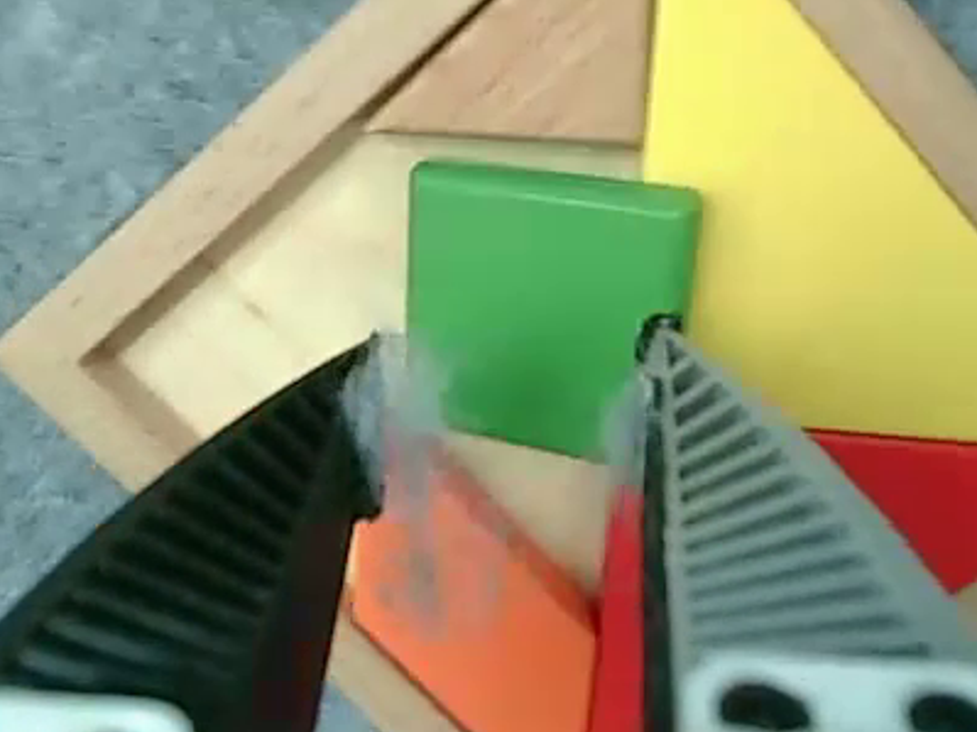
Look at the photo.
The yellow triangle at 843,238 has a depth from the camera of 14 cm.
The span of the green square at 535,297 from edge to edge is 3 cm.
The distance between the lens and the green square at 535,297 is 14 cm.
